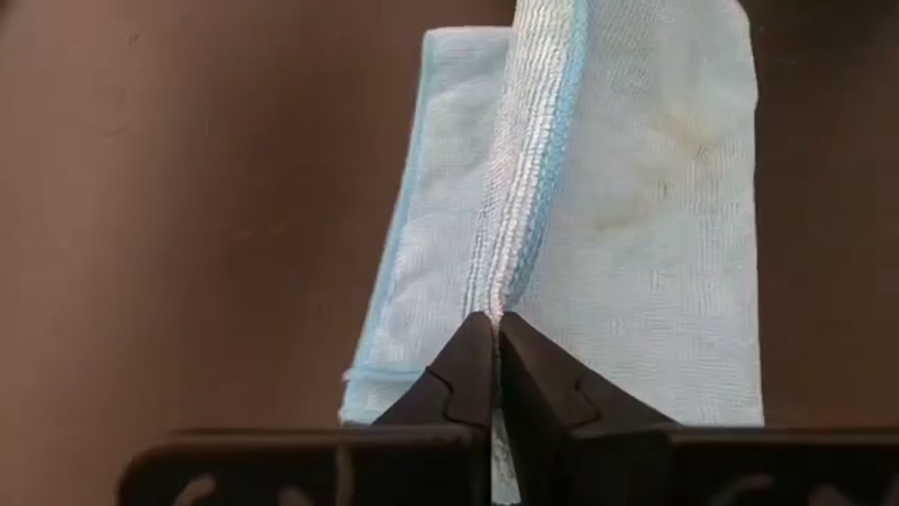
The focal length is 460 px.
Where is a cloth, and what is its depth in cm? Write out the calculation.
Location: (604, 229)
Endpoints: (396, 212), (753, 212)
Apparent size = 753 − 396 = 357 px
True size ≈ 15.4 cm
Depth = focal length × true size ÷ apparent size = 460 × 15.4 ÷ 357 = 19.8 cm
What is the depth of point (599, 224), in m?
0.193
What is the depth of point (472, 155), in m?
0.217
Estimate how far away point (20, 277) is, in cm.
24.4
